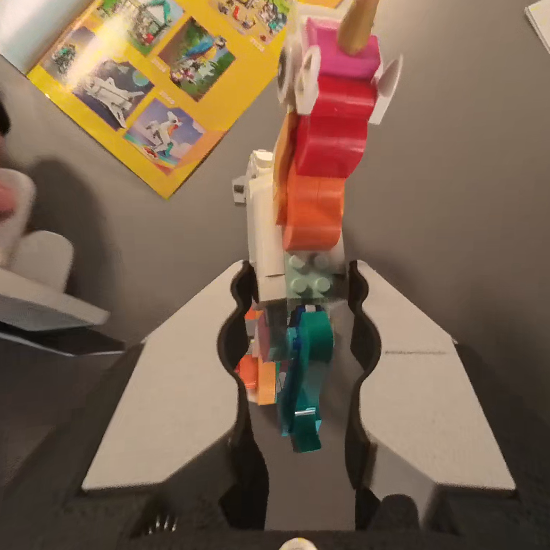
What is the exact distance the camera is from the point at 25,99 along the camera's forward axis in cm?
25.2

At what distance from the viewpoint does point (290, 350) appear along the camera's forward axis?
0.13 metres

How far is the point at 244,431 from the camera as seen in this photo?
0.07m

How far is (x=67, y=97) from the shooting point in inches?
9.11

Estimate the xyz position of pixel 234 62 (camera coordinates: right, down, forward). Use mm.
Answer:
(-21, -119, 226)

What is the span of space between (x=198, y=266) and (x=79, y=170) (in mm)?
94

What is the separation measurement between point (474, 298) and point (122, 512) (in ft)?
0.60

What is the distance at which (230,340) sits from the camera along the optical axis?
10.0 cm

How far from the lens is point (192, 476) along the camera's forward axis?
6.5 centimetres

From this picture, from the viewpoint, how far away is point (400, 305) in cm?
10.5

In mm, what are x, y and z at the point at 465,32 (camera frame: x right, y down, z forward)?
(106, -132, 211)

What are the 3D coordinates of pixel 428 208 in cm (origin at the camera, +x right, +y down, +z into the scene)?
(8.3, -3.4, 19.9)

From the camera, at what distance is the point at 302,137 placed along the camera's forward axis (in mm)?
109

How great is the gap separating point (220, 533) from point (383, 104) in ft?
0.33

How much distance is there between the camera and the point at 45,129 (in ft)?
0.81
